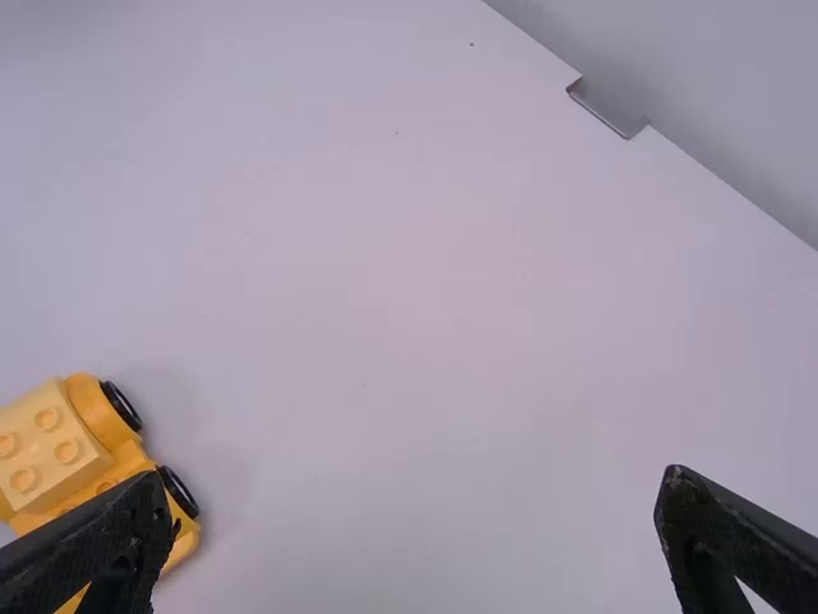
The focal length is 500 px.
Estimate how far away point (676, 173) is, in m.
0.366
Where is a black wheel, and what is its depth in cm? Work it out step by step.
Position in the image: (118, 399)
Endpoints: (104, 381), (140, 429)
Span in pixels = sqrt((140 - 104)^2 + (429 - 381)^2) = 60 px
True span ≈ 2.6 cm
Distance from the camera = focal length * true span / span in pixels = 500 * 2.6 / 60 = 21.7 cm
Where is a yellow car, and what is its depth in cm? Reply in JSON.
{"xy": [69, 435], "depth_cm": 19.2}
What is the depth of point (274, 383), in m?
0.252
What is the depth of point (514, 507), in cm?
24.3
